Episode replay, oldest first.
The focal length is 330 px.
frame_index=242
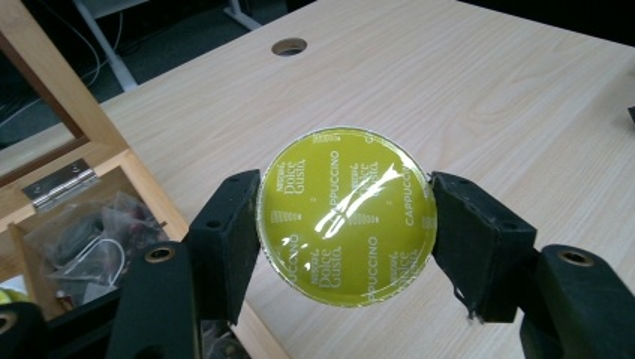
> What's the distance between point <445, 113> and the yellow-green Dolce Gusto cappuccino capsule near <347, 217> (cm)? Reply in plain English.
The distance is about 29 cm.
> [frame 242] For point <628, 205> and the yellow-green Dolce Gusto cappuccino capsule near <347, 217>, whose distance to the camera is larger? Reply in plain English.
Point <628, 205>, it's more distant.
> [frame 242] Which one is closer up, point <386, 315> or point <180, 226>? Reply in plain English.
Going with point <180, 226>.
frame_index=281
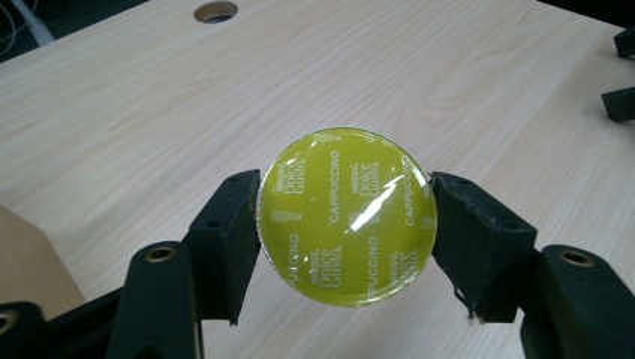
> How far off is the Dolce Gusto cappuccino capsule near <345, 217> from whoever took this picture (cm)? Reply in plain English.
About 8 cm from the camera.
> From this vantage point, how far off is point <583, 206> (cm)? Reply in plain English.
About 21 cm.
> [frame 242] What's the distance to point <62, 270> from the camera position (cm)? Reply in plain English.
That's 18 cm.
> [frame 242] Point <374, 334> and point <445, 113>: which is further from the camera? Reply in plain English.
Point <445, 113>.
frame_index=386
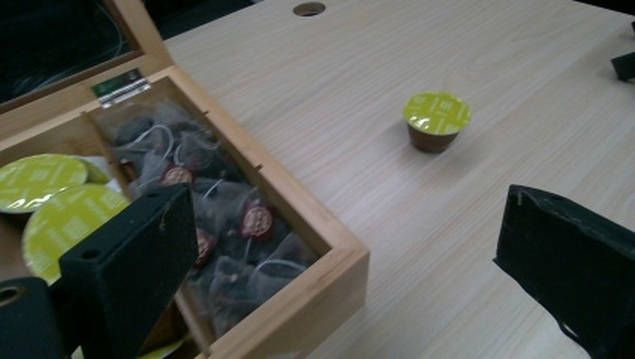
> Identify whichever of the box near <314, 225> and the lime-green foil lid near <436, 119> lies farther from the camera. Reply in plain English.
That's the lime-green foil lid.
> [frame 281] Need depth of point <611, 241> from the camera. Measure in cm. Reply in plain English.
Somewhere near 20 cm.
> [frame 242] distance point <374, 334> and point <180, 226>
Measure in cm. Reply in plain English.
Around 14 cm.
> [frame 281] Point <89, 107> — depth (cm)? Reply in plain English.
About 28 cm from the camera.
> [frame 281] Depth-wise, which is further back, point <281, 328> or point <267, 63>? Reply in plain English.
I think point <267, 63>.
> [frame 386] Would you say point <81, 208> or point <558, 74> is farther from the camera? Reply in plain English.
Point <558, 74> is further away.
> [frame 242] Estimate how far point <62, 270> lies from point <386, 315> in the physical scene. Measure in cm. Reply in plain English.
Around 20 cm, point to point.
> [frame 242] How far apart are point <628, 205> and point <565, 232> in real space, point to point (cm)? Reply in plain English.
It comes to 6 cm.
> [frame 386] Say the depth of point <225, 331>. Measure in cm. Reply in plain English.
The depth is 16 cm.
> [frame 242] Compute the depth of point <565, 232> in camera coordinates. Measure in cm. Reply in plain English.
Estimated at 24 cm.
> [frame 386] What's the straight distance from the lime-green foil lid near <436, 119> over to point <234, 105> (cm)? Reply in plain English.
I get 21 cm.
